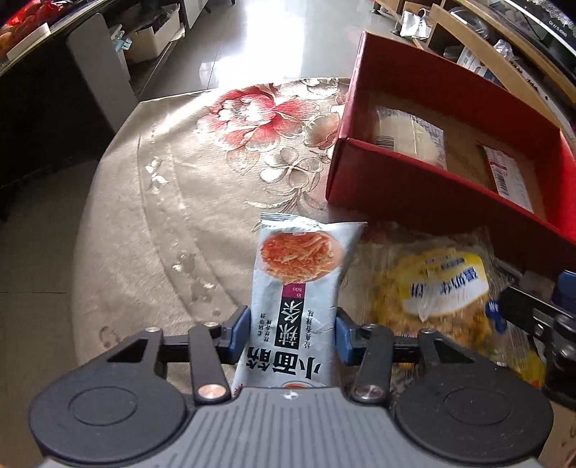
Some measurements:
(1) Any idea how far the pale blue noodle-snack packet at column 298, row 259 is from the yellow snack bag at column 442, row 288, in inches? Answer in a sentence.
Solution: The actual distance between the pale blue noodle-snack packet at column 298, row 259 and the yellow snack bag at column 442, row 288 is close to 3 inches.
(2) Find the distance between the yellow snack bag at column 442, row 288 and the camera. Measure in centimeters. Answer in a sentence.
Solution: The yellow snack bag at column 442, row 288 has a depth from the camera of 13 centimeters.
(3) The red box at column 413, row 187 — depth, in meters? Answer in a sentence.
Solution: From the viewpoint of this photo, the red box at column 413, row 187 is 0.15 meters away.
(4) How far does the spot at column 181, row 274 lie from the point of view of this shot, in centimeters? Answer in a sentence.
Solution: The camera sees the spot at column 181, row 274 at a depth of 17 centimeters.
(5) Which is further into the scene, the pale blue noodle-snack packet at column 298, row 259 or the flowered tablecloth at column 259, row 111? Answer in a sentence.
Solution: Ranking the pale blue noodle-snack packet at column 298, row 259 and the flowered tablecloth at column 259, row 111 by depth, the farther comes out as the flowered tablecloth.
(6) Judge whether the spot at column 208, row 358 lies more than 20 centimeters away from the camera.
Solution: nope
